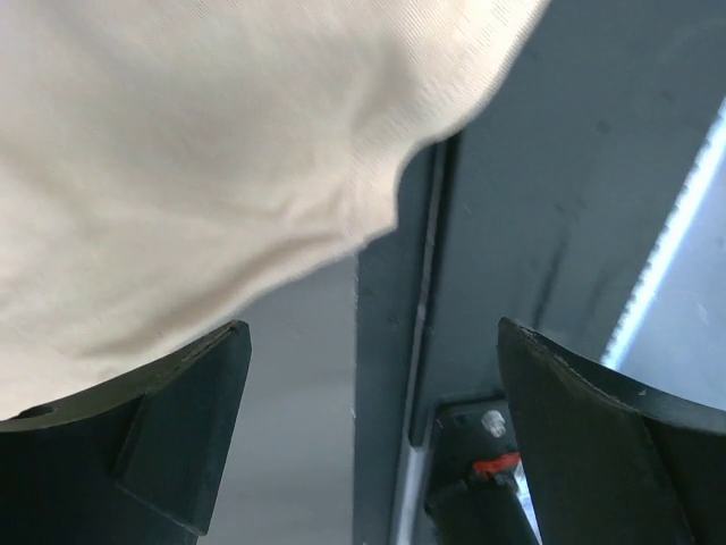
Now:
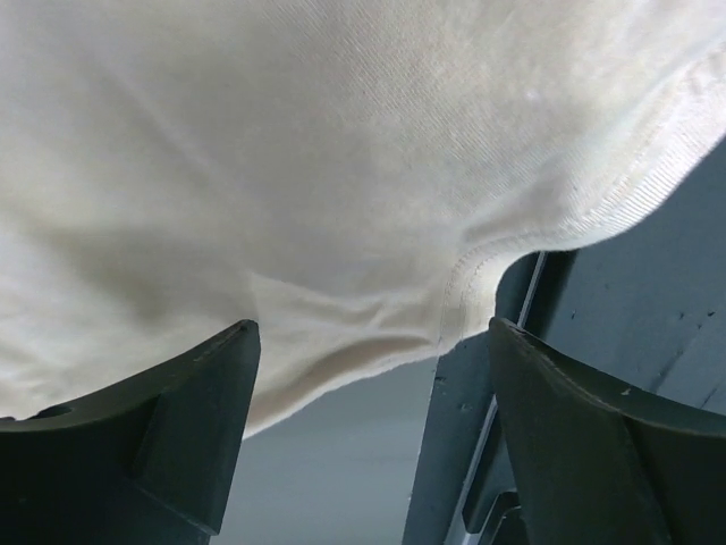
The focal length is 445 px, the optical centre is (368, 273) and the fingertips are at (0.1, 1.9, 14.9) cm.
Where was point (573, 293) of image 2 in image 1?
[466, 186]
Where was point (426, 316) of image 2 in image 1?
[333, 212]
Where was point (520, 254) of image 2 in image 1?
[405, 147]
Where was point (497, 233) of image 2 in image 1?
[373, 118]
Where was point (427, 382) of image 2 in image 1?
[349, 283]
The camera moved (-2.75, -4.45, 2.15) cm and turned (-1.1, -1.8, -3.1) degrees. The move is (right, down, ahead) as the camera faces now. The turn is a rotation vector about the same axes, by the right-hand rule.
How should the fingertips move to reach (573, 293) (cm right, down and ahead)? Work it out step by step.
In image 1: (466, 186)
Lens distortion: small
Without the rotation = (466, 186) rotated by (1.1, 1.8, 3.1) degrees = (486, 182)
Parallax in y = 182 − 293 = -111 px
Pixels from centre = 182 − 273 = -91 px
Depth = (focal length × move down − pixels from centre × move ahead) ÷ parallax = (445 × (-4.45) − (-91) × 2.15) ÷ (-111) = (-1980.25 − (-195.65)) ÷ (-111) = -1784.6 ÷ (-111) = 16.1 cm
Right of the camera = (x − centre x) × depth ÷ focal length = (573 − 368) × 16.1 ÷ 445 = 7.4 cm
Down from the camera = (y − centre y) × depth ÷ focal length = (293 − 273) × 16.1 ÷ 445 = 0.7 cm
Offset = (right, down, depth) − fingertips = (7.4, 0.7, 16.1) − (0.1, 1.9, 14.9) = (7.3, -1.2, 1.2) cm
Between the fingers? no
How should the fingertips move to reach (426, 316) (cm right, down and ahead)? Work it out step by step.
In image 1: (333, 212)
Lens distortion: small
Without the rotation = (333, 212) rotated by (1.1, 1.8, 3.1) degrees = (351, 202)
Parallax in y = 202 − 316 = -114 px
Pixels from centre = 202 − 273 = -71 px
Depth = (focal length × move down − pixels from centre × move ahead) ÷ parallax = (445 × (-4.45) − (-71) × 2.15) ÷ (-114) = (-1980.25 − (-152.65)) ÷ (-114) = -1827.6 ÷ (-114) = 16.0 cm
Right of the camera = (x − centre x) × depth ÷ focal length = (426 − 368) × 16.0 ÷ 445 = 2.1 cm
Down from the camera = (y − centre y) × depth ÷ focal length = (316 − 273) × 16.0 ÷ 445 = 1.5 cm
Offset = (right, down, depth) − fingertips = (2.1, 1.5, 16.0) − (0.1, 1.9, 14.9) = (2.0, -0.4, 1.1) cm
Between the fingers? maybe
